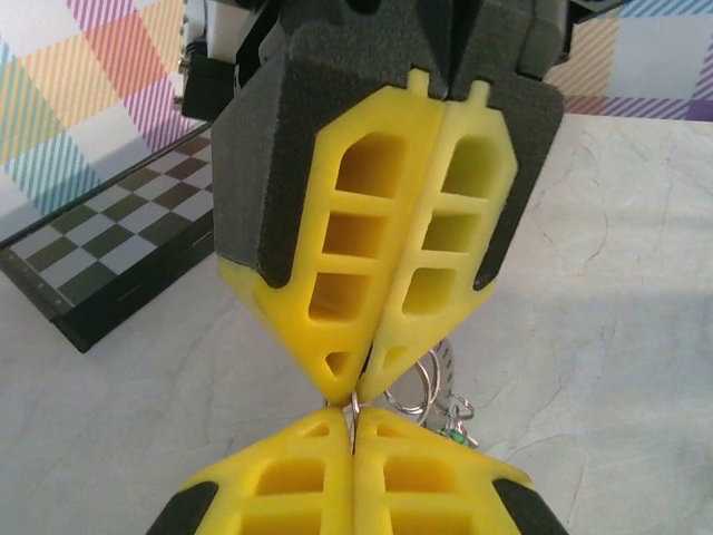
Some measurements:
How far away from the viewer does the spot at column 690, row 124 sit?
1) 43.7 cm
2) 7.3 cm
3) 13.3 cm
4) 24.1 cm
Answer: 1) 43.7 cm
Give the depth of the spot at column 654, row 58 relative to the camera.
1) 86.2 cm
2) 151.8 cm
3) 49.0 cm
4) 27.8 cm
Answer: 3) 49.0 cm
The spot at column 624, row 244 — depth?
1) 68.0 cm
2) 33.5 cm
3) 16.5 cm
Answer: 2) 33.5 cm
With the spot at column 474, row 85 as zero, what's the depth of the spot at column 197, row 466?
1) 20.3 cm
2) 9.6 cm
Answer: 1) 20.3 cm
Tell me the distance from the camera to the spot at column 216, row 353.
1) 66.8 cm
2) 33.3 cm
3) 16.6 cm
4) 133.7 cm
Answer: 2) 33.3 cm
What's the z-distance of the spot at column 132, row 138 from the camera?
1) 33.4 cm
2) 63.0 cm
Answer: 2) 63.0 cm
